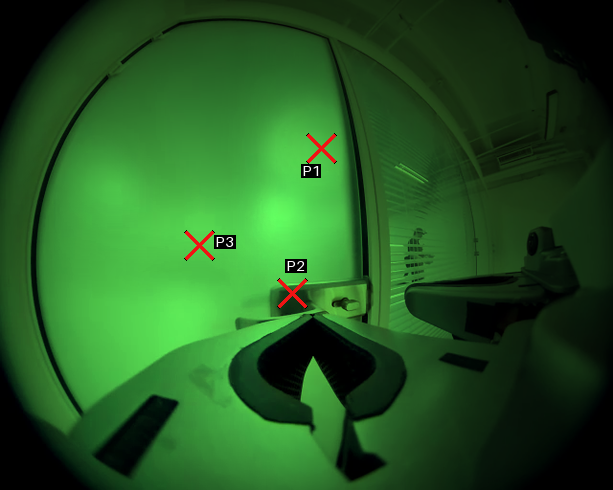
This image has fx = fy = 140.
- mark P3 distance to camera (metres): 0.192
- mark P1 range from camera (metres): 0.291
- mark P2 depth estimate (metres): 0.226
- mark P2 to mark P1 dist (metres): 0.307
